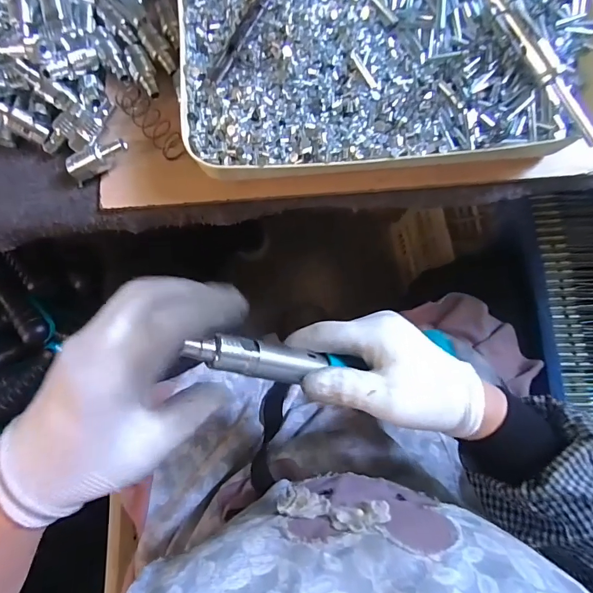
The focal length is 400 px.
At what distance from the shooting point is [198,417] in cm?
22.7

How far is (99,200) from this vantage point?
0.34 meters

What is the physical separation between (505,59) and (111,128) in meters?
0.33

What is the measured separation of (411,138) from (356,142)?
0.04 m

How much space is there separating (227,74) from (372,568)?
0.33m

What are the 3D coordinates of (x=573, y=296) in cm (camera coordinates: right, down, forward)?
(37.3, -0.2, 56.6)

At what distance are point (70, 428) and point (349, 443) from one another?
0.29 meters

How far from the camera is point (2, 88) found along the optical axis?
326 millimetres

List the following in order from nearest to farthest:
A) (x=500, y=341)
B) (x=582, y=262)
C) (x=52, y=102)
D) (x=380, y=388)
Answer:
1. (x=380, y=388)
2. (x=52, y=102)
3. (x=500, y=341)
4. (x=582, y=262)

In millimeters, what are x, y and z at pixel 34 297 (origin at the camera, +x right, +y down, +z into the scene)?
(-331, 0, 484)

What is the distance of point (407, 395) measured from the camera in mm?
260

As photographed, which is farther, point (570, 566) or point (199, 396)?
point (570, 566)

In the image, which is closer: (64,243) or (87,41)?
(87,41)

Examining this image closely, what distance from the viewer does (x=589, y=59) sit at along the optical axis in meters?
0.32

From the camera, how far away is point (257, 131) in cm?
28.6

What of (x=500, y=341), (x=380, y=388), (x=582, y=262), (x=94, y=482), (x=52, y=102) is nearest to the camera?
(x=94, y=482)

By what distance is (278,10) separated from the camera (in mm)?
295

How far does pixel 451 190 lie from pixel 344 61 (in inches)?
5.47

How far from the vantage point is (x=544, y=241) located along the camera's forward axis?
57.8 cm

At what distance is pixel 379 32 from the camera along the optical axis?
30.6 centimetres

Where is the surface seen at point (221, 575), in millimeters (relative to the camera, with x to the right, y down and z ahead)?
(-38, 139, 204)

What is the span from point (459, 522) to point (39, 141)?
42.4 centimetres

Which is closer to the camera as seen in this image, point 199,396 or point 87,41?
point 199,396
